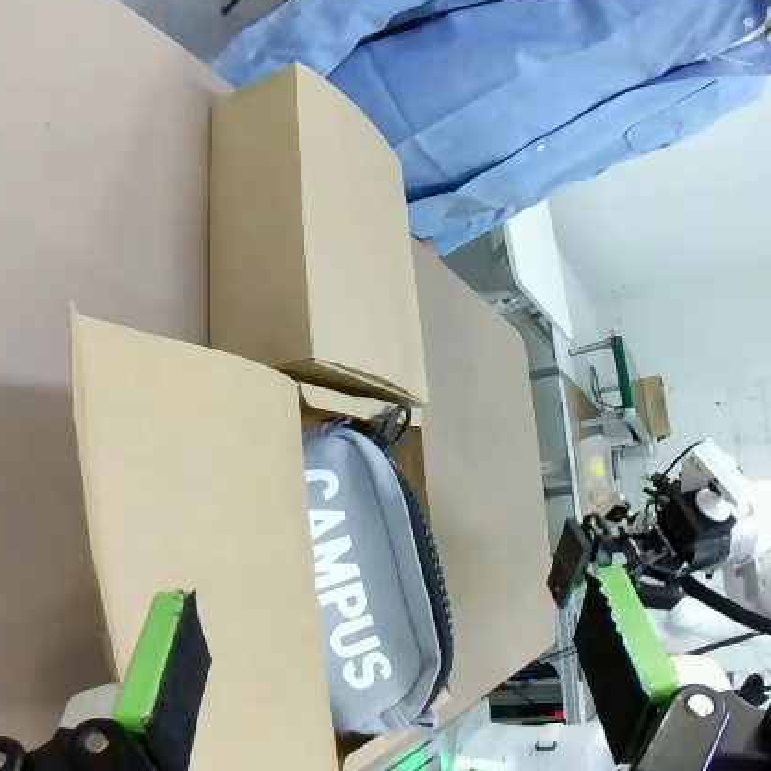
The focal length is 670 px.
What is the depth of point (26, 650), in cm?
29.2
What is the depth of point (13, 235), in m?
0.322
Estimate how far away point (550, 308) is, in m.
1.655
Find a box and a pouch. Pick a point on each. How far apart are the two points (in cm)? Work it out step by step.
Box: at (166, 508), depth ≈ 24.4 cm
Pouch: at (362, 591), depth ≈ 40.4 cm
Gap across the image ≈ 10.3 cm
Depth gap = 40.4 − 24.4 = 16.0 cm
Distance = √(gap across the image² + depth gap²) = √(10.3² + 16.0²) = 19.0 cm
